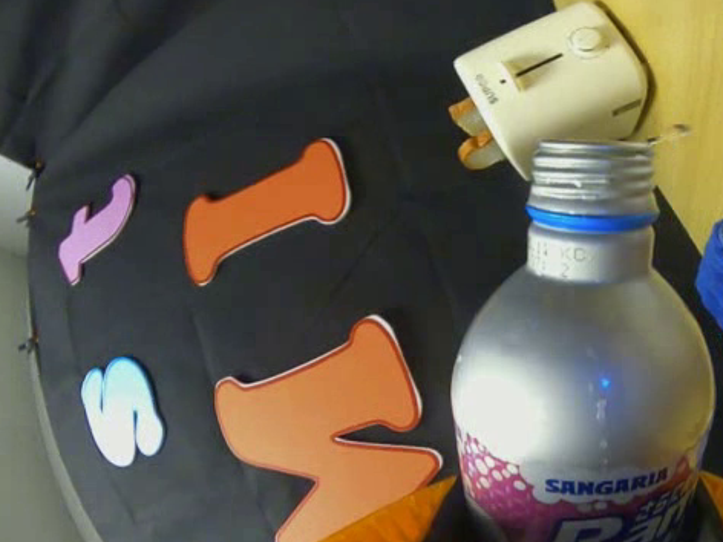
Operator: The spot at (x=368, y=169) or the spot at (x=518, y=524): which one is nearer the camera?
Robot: the spot at (x=518, y=524)
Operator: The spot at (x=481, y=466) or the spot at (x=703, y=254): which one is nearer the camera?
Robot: the spot at (x=481, y=466)
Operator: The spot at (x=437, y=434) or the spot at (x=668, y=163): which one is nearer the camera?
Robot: the spot at (x=668, y=163)
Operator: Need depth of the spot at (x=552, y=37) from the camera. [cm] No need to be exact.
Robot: around 35 cm
